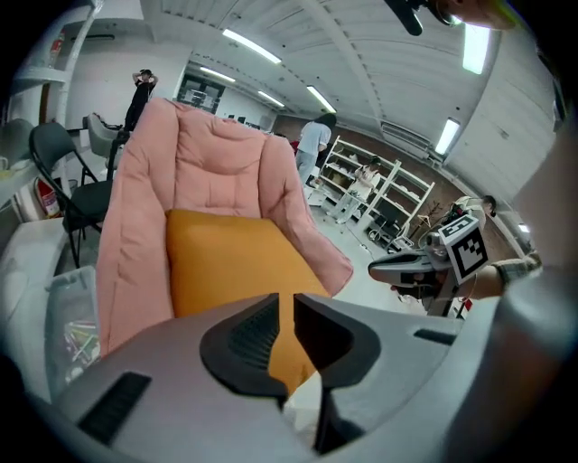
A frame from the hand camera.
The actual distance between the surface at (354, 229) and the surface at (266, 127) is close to 5.87 metres.
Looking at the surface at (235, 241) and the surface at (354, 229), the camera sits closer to the surface at (235, 241).
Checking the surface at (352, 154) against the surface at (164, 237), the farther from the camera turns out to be the surface at (352, 154).
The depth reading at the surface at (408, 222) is 2.84 metres.
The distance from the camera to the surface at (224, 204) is 0.52 metres.
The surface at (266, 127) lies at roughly 5.44 metres from the camera.
